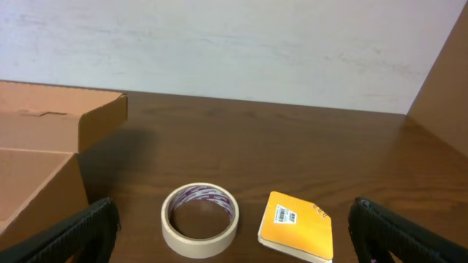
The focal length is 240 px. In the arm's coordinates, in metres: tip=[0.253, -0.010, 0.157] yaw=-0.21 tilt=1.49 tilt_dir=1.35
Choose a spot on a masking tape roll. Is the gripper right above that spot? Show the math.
Masking tape roll: at (201, 218)
Spot straight below the gripper: below the picture
Error right in the picture: about -0.024 m
Error up in the picture: about 0.138 m
Picture right, in the arm's axes = (cos(yaw), sin(yaw)) = (cos(-0.21), sin(-0.21)) = (0.978, -0.208)
Picture up, in the arm's axes = (-sin(yaw), cos(yaw)) = (0.208, 0.978)
Move = error right * picture right + error up * picture up = -0.024 * (0.978, -0.208) + 0.138 * (0.208, 0.978) = (0.005, 0.140) m
Goal = tip + move = (0.253, -0.010) + (0.005, 0.140) = (0.258, 0.130) m
Length of the move = sqrt(0.005^2 + 0.140^2) = 0.140 m
Lined up (within 0.02 m)? 0.140 >= 0.02, so no
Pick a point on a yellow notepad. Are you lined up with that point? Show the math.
Yellow notepad: at (297, 226)
Spot straight below the gripper: below the picture
Error right in the picture: about 0.090 m
Error up in the picture: about 0.124 m
Picture right, in the arm's axes = (cos(yaw), sin(yaw)) = (cos(-0.21), sin(-0.21)) = (0.978, -0.208)
Picture up, in the arm's axes = (-sin(yaw), cos(yaw)) = (0.208, 0.978)
Move = error right * picture right + error up * picture up = 0.090 * (0.978, -0.208) + 0.124 * (0.208, 0.978) = (0.114, 0.103) m
Goal = tip + move = (0.253, -0.010) + (0.114, 0.103) = (0.367, 0.093) m
Length of the move = sqrt(0.114^2 + 0.103^2) = 0.154 m
Lined up (within 0.02 m)? 0.154 >= 0.02, so no
